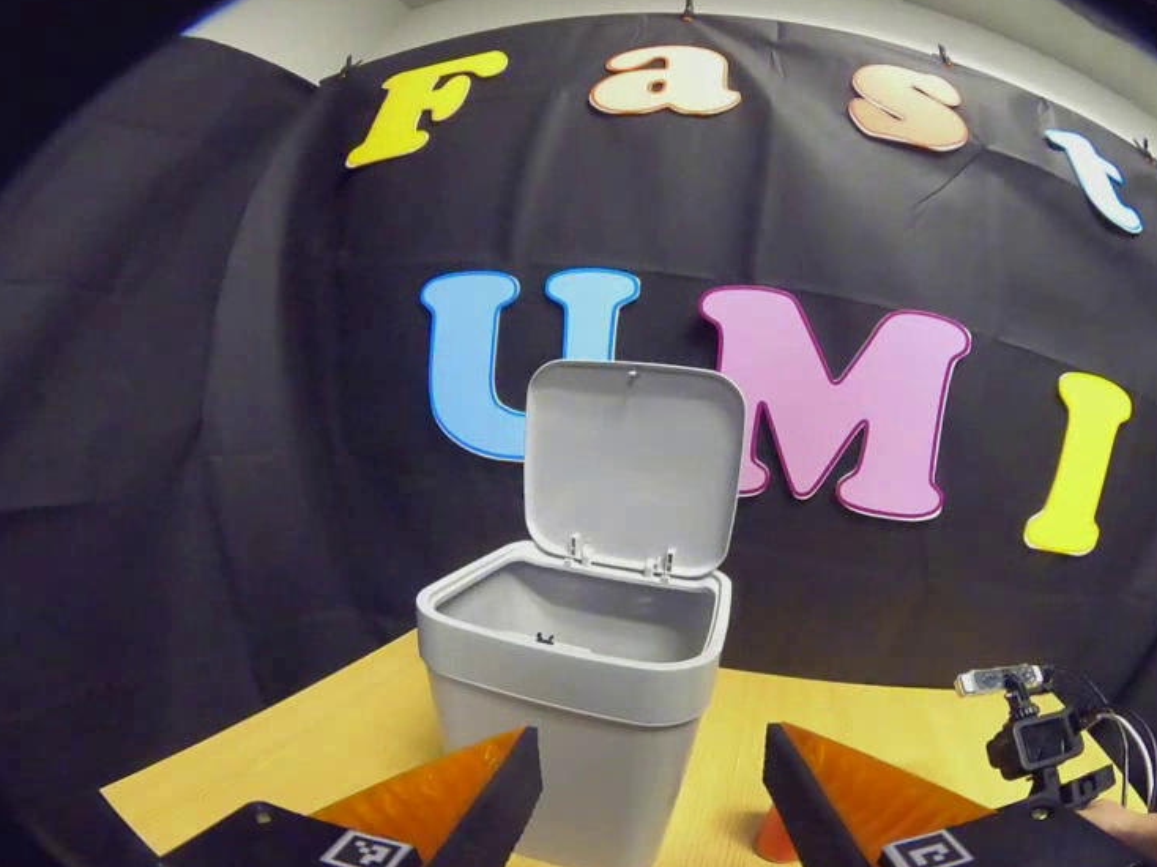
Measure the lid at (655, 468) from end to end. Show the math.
Real span ≈ 19.5 cm
Edges: (525, 457), (738, 476)
Apparent span = √((738 − 525)² + (476 − 457)²) = 214 px
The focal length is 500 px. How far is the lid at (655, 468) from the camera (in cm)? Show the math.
Distance from the camera = focal length × real span / apparent span = 500 × 19.5 / 214 = 45.6 cm
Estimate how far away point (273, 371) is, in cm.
68.7
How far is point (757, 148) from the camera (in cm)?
53.0
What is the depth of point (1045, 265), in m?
0.48
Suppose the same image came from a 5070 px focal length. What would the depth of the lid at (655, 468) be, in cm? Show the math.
Distance from the camera = focal length × real span / apparent span = 5070 × 19.5 / 214 = 462.0 cm
